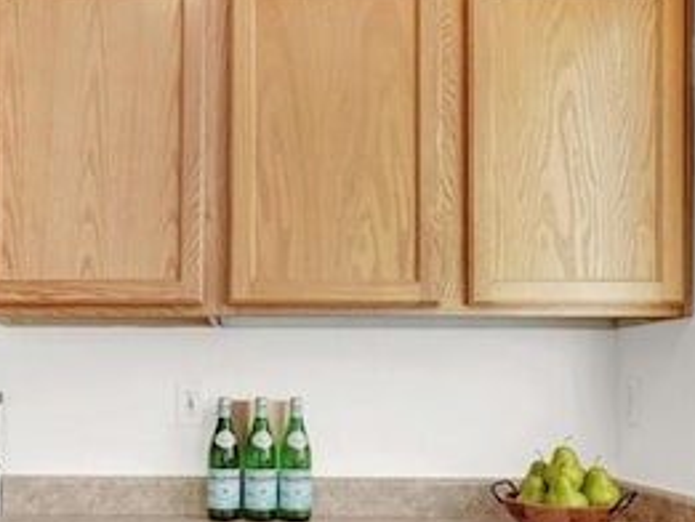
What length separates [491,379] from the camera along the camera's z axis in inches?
94.0

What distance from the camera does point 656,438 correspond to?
2.20m

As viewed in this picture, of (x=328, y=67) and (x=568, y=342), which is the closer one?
(x=328, y=67)

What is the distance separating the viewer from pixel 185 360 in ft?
7.58

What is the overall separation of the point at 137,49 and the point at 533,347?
1.17 m

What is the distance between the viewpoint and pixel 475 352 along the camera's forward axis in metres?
2.39

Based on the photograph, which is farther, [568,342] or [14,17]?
[568,342]

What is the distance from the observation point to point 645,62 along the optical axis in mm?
2124

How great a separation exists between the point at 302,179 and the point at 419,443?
29.3 inches

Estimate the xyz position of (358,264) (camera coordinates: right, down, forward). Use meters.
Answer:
(0.02, 0.01, 2.01)

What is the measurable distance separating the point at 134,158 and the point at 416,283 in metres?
0.64

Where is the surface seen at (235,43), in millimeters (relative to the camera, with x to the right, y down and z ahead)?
(-237, -441, 2036)

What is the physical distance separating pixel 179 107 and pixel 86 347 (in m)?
0.66

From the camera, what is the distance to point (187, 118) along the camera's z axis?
2.01 m

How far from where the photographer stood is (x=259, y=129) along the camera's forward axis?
2019mm

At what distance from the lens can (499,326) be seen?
2399mm

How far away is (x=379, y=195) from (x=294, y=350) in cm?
50

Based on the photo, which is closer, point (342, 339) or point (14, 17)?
point (14, 17)

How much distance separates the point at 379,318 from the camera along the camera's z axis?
86.9 inches

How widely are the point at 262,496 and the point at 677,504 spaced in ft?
2.88

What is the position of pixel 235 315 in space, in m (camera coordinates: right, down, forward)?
(-0.25, 0.12, 2.09)
